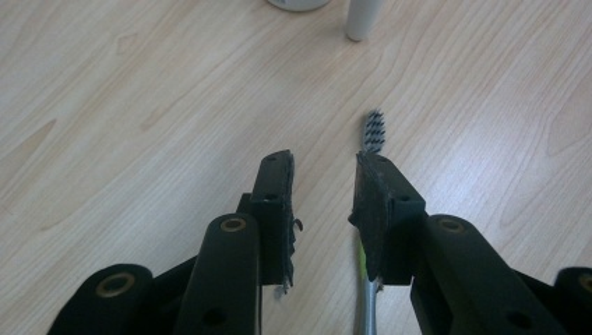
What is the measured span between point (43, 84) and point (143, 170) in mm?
104

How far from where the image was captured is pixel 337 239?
19.2 centimetres

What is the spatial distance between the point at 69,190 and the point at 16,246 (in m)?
0.05

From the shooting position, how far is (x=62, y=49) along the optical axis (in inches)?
8.87

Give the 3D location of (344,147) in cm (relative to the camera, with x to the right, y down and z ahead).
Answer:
(3.2, -1.4, 20.5)

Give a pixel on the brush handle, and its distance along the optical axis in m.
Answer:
(366, 309), 0.180 m

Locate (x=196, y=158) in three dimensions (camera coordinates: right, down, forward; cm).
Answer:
(-6.8, -0.6, 20.5)

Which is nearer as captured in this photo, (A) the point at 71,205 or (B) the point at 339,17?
(A) the point at 71,205

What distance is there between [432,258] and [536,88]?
215 millimetres

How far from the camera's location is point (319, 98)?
0.21m

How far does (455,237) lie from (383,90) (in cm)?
16.4

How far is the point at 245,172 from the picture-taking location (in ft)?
0.66

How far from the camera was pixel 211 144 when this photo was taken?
0.21 metres

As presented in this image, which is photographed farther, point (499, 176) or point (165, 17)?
point (165, 17)

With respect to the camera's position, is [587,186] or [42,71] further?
[42,71]

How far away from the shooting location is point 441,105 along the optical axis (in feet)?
0.69

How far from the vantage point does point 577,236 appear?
0.19 meters

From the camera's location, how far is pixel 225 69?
219 millimetres
